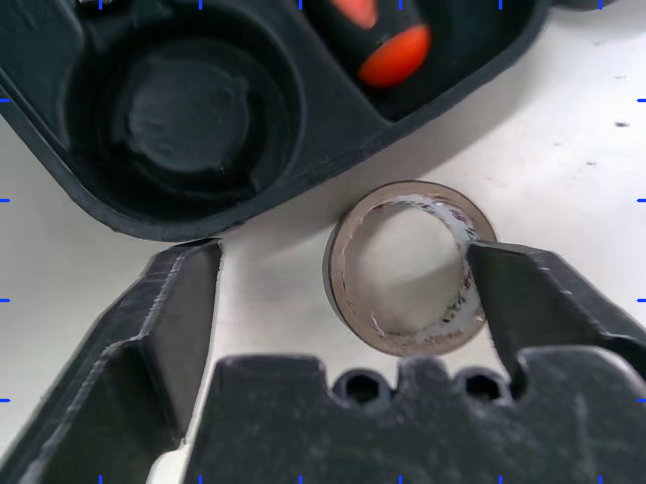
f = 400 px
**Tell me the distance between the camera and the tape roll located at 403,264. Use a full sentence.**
The range from the camera to the tape roll located at 403,264 is 12.2 centimetres.

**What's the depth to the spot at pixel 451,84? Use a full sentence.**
Measured from the camera, the spot at pixel 451,84 is 10.2 centimetres away.

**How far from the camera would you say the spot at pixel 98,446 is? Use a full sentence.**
The z-distance from the camera to the spot at pixel 98,446 is 5.5 centimetres.

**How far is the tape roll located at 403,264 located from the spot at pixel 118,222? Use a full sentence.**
In the real scene, the tape roll located at 403,264 and the spot at pixel 118,222 are separated by 7.9 centimetres, point to point.

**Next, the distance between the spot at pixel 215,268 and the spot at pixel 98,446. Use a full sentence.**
Taking depth into account, the spot at pixel 215,268 and the spot at pixel 98,446 are 4.6 centimetres apart.

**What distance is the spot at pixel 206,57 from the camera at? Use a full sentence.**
From where the picture was taken, the spot at pixel 206,57 is about 9.4 centimetres away.

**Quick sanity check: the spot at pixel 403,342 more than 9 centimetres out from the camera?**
yep

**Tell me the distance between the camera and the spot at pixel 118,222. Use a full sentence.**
The camera is separated from the spot at pixel 118,222 by 8.7 centimetres.

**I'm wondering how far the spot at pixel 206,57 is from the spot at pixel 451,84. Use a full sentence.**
Going straight from the spot at pixel 451,84 to the spot at pixel 206,57 covers 6.1 centimetres.

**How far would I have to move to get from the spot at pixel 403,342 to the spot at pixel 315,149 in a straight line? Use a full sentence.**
distance from the spot at pixel 403,342 to the spot at pixel 315,149 is roughly 5.9 centimetres

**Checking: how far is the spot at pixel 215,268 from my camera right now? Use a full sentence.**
The spot at pixel 215,268 has a depth from the camera of 9.5 centimetres.

